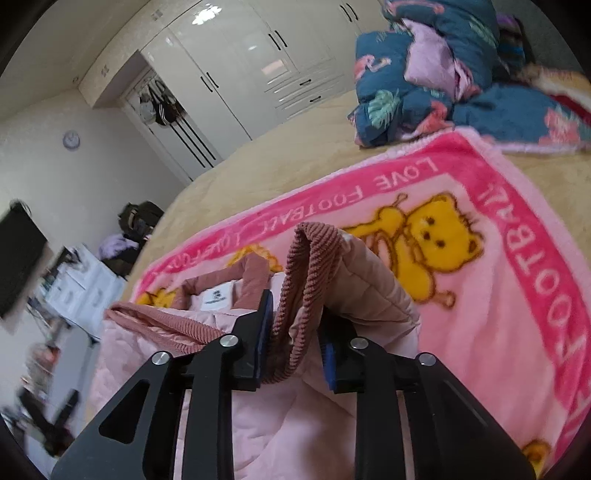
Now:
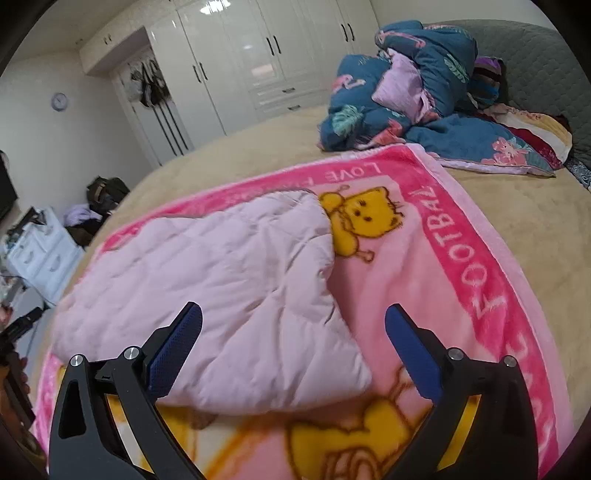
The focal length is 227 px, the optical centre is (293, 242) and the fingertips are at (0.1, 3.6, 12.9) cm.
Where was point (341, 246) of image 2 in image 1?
[413, 287]
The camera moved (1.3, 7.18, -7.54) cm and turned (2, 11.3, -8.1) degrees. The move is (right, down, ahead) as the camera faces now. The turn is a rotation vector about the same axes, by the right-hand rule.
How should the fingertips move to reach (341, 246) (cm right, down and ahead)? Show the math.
Same point in image 1: (413, 287)
Lens distortion: too large to triangulate
Depth ~ 33.3 cm
Right of the camera = (x - centre x) * depth / focal length = (341 - 293) * 33.3 / 227 = 7.0 cm
Down from the camera = (y - centre y) * depth / focal length = (246 - 242) * 33.3 / 227 = 0.6 cm
Offset = (right, down, depth) - fingertips = (7.0, 0.6, 33.3) - (0.1, 3.6, 12.9) = (6.9, -3.0, 20.4) cm
If I closed now, would that point be between the fingertips? no
